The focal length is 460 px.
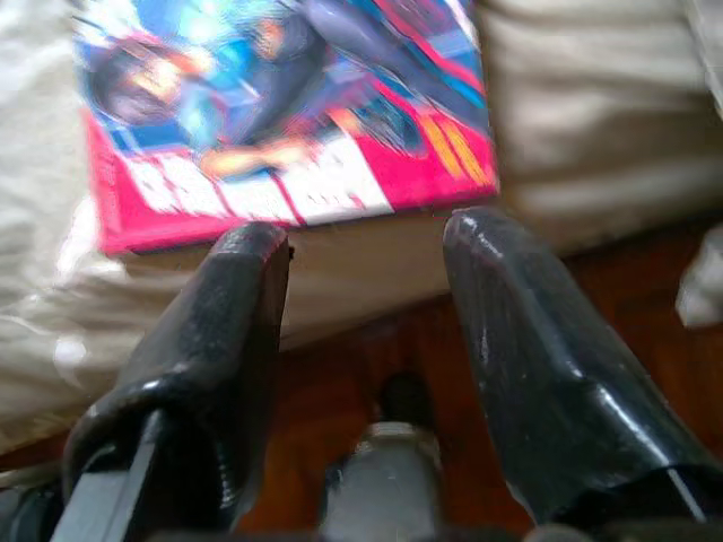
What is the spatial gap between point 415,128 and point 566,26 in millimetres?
89

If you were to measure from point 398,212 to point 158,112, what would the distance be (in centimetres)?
14.5

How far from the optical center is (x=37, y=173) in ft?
0.869

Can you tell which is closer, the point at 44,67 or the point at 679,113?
the point at 679,113

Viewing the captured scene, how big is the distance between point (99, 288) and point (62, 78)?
12.5 cm

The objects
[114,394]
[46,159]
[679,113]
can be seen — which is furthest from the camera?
[46,159]

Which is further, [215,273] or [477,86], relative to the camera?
[477,86]

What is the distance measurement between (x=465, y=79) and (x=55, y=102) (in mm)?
234

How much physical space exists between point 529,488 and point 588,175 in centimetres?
21.4

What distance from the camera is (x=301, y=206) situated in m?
0.240

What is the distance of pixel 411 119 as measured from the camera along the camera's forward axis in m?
0.232

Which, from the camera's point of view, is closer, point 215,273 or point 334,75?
point 215,273

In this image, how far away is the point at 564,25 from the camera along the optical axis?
22.2cm

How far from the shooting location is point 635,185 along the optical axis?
23.7 centimetres

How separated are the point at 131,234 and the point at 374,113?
149mm

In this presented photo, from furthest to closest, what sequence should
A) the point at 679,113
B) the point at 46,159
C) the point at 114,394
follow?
the point at 46,159 → the point at 679,113 → the point at 114,394

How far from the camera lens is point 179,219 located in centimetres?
24.9

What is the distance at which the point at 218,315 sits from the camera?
0.200 ft

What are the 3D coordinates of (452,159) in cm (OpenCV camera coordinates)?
(4.9, -5.6, 23.0)

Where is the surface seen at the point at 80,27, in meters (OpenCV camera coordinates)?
(-0.159, -0.139, 0.259)

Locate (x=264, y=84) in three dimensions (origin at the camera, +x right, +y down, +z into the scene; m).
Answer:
(-0.049, -0.099, 0.240)

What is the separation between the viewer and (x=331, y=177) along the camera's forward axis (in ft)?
0.776

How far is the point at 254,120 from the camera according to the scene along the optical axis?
0.794ft
